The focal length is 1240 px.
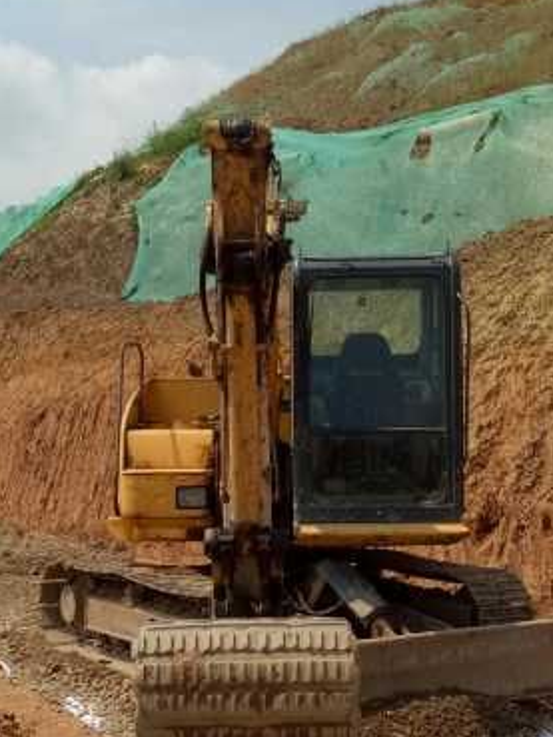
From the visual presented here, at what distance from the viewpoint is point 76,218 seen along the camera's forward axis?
23828mm

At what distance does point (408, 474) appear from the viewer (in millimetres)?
7342

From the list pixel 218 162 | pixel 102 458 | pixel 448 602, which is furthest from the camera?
pixel 102 458

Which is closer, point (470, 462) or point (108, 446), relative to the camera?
point (470, 462)

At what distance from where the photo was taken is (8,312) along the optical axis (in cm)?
2341

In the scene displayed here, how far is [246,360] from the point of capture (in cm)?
653

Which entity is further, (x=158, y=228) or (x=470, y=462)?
(x=158, y=228)

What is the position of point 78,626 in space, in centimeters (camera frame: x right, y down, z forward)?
(-150, 195, 924)

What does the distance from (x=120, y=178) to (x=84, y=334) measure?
5129 mm

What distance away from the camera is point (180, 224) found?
66.0 feet

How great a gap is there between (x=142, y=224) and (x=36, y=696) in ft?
46.6

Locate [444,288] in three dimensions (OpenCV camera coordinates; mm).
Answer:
(970, -454, 7285)

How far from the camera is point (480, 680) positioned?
6.91 metres

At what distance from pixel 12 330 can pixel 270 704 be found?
1899 centimetres

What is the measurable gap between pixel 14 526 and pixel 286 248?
1192 cm

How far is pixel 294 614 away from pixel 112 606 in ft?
5.78

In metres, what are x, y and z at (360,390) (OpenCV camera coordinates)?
(0.50, 0.14, 7.41)

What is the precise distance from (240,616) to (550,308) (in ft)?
18.1

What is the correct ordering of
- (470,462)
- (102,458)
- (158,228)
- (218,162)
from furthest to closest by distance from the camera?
(158,228), (102,458), (470,462), (218,162)

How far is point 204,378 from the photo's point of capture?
9671mm

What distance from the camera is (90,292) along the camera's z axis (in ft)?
70.2

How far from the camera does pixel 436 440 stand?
7.32 m

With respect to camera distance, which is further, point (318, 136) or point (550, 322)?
point (318, 136)
